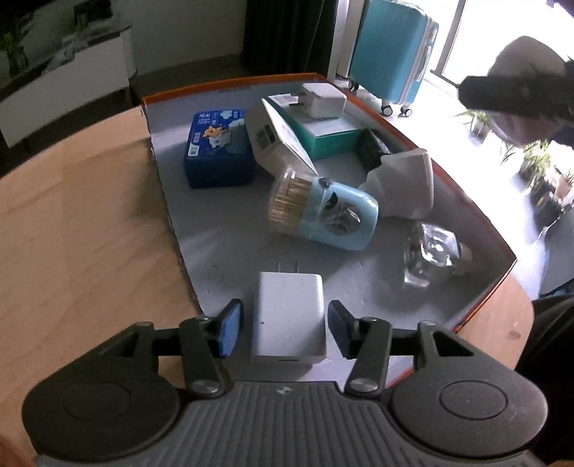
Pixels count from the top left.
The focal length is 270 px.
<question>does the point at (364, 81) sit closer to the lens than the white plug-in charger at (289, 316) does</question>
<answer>No</answer>
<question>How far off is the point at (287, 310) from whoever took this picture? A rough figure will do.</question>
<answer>Looks like 13 centimeters.</answer>
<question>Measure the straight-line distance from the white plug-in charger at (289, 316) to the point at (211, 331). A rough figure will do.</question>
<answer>About 4 centimeters.</answer>
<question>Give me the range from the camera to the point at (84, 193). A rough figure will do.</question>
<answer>Depth: 19 centimeters.</answer>
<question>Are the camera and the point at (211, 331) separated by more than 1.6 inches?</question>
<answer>Yes</answer>
